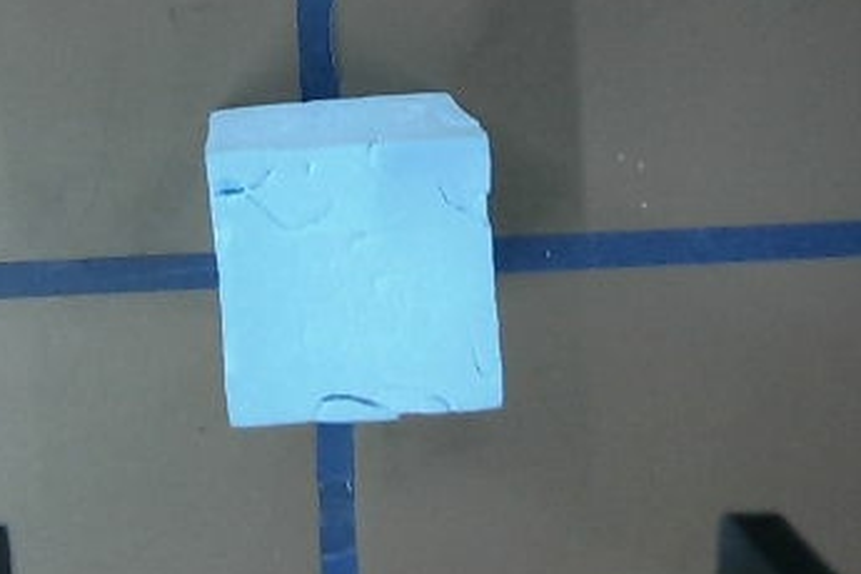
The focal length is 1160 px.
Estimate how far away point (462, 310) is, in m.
0.246
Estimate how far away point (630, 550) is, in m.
0.323
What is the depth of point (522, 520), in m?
0.321
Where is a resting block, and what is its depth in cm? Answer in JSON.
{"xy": [353, 238], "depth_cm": 24.4}
